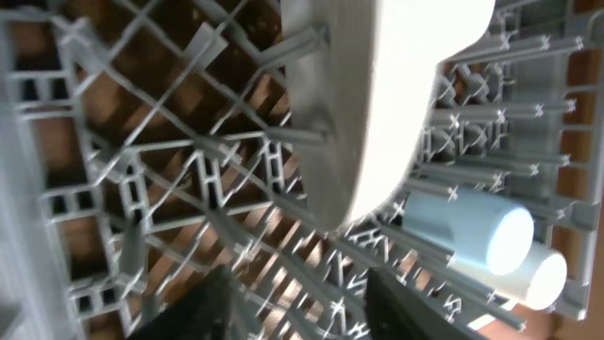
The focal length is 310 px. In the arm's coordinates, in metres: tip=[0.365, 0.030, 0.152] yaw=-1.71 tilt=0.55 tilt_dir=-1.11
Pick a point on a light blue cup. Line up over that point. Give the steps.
Light blue cup: pixel (468, 231)
Spot straight below the gripper: (212, 195)
Gap right in the image ~ 0.181 m
Gap up in the image ~ -0.031 m
Image right, in the arm's axes = (cos(yaw), sin(yaw)) = (cos(-1.71), sin(-1.71)) = (-0.139, -0.990)
Image up, in the arm's axes = (-sin(yaw), cos(yaw)) = (0.990, -0.139)
Move = gap right * image right + gap up * image up = 0.181 * (-0.139, -0.990) + (-0.031) * (0.990, -0.139) = (-0.056, -0.175) m
Goal = tip + move = (0.365, 0.030) + (-0.056, -0.175) = (0.309, -0.145) m
Distance to move = sqrt((-0.056)**2 + (-0.175)**2) = 0.184 m
Lined up already (within 0.02 m)? 0.184 >= 0.02, so no
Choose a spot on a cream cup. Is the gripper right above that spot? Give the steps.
Cream cup: pixel (538, 274)
Spot straight below the gripper: (212, 195)
Gap right in the image ~ 0.261 m
Gap up in the image ~ -0.077 m
Image right, in the arm's axes = (cos(yaw), sin(yaw)) = (cos(-1.71), sin(-1.71)) = (-0.139, -0.990)
Image up, in the arm's axes = (-sin(yaw), cos(yaw)) = (0.990, -0.139)
Move = gap right * image right + gap up * image up = 0.261 * (-0.139, -0.990) + (-0.077) * (0.990, -0.139) = (-0.113, -0.248) m
Goal = tip + move = (0.365, 0.030) + (-0.113, -0.248) = (0.252, -0.218) m
Distance to move = sqrt((-0.113)**2 + (-0.248)**2) = 0.273 m
Lined up (within 0.02 m)? 0.273 >= 0.02, so no
